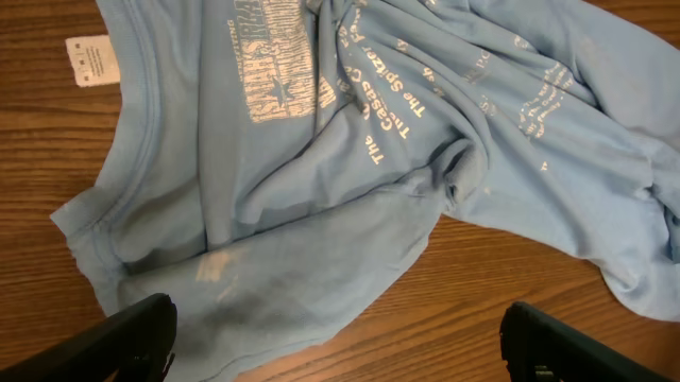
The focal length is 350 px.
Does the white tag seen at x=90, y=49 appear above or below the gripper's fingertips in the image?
The white tag seen at x=90, y=49 appears above the gripper's fingertips in the image.
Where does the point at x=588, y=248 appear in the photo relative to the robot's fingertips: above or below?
The point at x=588, y=248 appears above the robot's fingertips in the photo.
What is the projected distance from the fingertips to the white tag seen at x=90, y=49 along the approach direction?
Looks like 13.8 cm.
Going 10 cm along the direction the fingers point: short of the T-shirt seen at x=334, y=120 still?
Yes.
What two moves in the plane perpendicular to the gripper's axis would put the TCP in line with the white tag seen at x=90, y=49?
Shift 14.2 cm to the left and 6.0 cm up.
